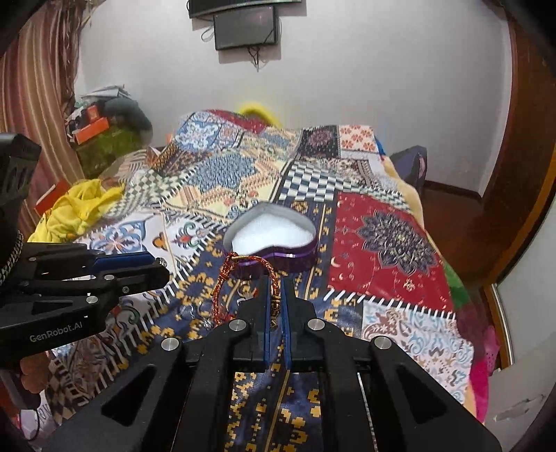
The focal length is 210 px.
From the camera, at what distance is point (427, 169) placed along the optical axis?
1.318 m

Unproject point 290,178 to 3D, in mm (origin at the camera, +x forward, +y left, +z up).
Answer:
(356, -33, 87)

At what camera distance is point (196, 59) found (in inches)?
42.07

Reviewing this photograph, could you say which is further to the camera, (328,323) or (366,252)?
(366,252)

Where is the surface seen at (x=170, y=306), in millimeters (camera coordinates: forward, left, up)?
(187, 100, -76)

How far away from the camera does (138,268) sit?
12.2cm

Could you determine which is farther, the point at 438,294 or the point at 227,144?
the point at 227,144

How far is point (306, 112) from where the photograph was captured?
4.135ft

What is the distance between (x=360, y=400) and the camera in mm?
39

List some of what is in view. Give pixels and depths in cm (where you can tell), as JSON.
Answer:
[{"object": "dark screen", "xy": [246, 31]}, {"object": "box", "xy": [298, 255], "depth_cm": 20.4}, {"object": "patchwork blanket", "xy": [382, 243], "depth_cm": 23.4}, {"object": "yellow cloth", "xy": [76, 208]}, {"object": "red-and-gold twisted bracelet", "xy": [222, 278]}]

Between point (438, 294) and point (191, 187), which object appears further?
point (191, 187)

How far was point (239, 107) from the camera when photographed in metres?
1.303

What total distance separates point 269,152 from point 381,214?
352 mm

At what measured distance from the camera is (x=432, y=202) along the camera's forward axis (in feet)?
4.293

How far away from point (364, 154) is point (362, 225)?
439mm

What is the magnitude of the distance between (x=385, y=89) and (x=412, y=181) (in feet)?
2.072

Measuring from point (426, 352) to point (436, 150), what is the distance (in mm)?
1712

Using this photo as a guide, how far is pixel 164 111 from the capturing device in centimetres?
135.9
